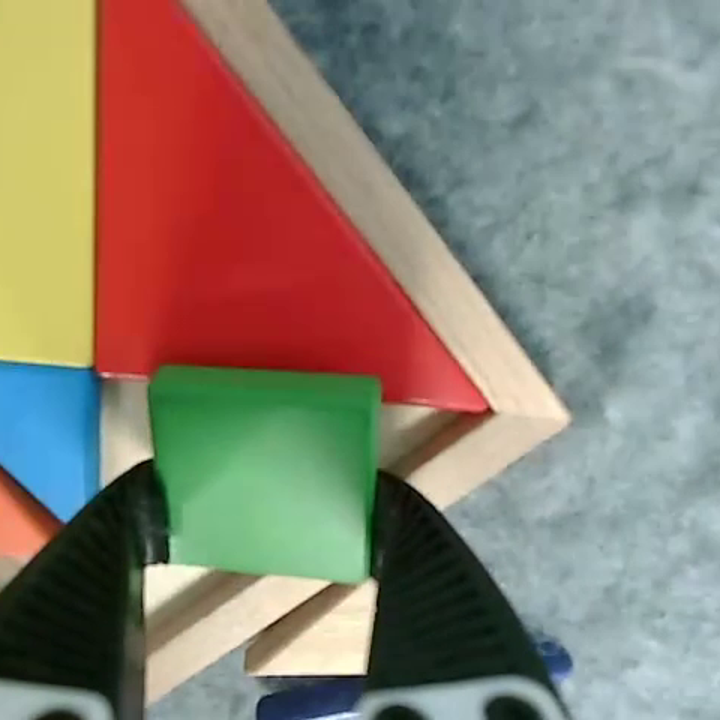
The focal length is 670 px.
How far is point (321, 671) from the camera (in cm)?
13.6
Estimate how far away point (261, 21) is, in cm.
9.9
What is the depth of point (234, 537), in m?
0.113
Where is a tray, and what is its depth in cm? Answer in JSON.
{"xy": [435, 287], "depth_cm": 11.2}
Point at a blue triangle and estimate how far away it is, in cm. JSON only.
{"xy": [14, 422], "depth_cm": 11.8}
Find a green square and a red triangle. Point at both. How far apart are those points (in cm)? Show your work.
Green square: pixel (264, 470), depth ≈ 10.8 cm
Red triangle: pixel (224, 225), depth ≈ 10.7 cm
Offset across the image ≈ 3.9 cm
Depth offset = 10.8 - 10.7 = 0.1 cm
Distance = sqrt(offset across the image^2 + depth offset^2) = sqrt(3.9^2 + 0.1^2) = 3.9 cm
